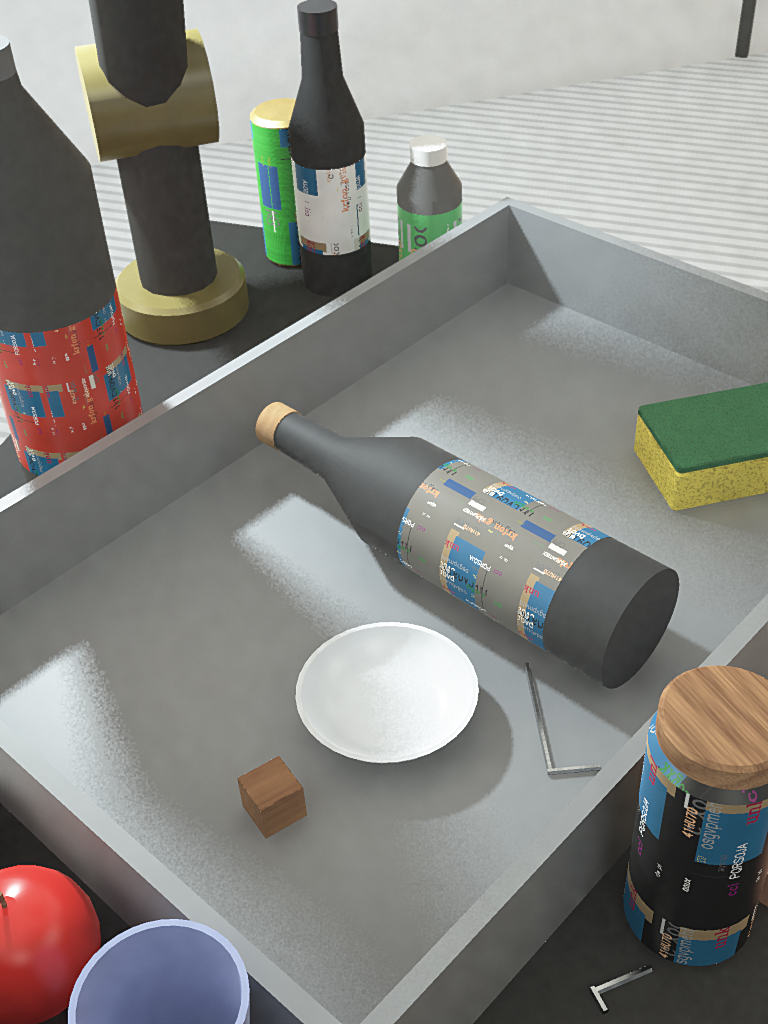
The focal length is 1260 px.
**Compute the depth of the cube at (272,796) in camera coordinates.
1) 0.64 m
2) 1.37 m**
1

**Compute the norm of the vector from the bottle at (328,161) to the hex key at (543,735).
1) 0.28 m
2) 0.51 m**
2

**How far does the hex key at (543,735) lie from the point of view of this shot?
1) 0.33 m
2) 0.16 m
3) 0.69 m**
3

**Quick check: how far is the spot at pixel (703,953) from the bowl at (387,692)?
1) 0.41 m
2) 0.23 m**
2

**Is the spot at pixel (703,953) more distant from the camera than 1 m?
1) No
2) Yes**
1

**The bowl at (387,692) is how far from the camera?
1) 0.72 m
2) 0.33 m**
1

